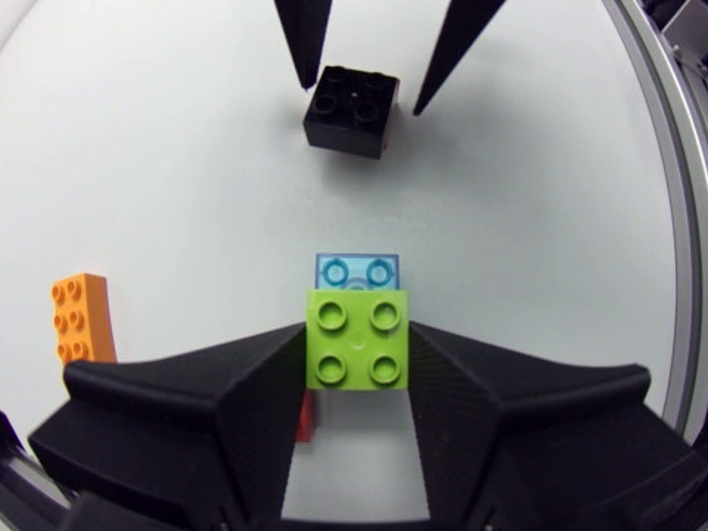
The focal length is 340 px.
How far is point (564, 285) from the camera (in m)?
0.141
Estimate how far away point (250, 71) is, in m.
0.175
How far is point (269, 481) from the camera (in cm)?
5.7
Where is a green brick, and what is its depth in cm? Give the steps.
Position in the image: (357, 339)
Edge pixels: (356, 289), (356, 390)
Size in the image = 390 − 289 = 101 px
Actual size ≈ 3.3 cm
Distance from the camera = focal length × actual size / size in the image = 340 × 3.3 / 101 = 11.1 cm
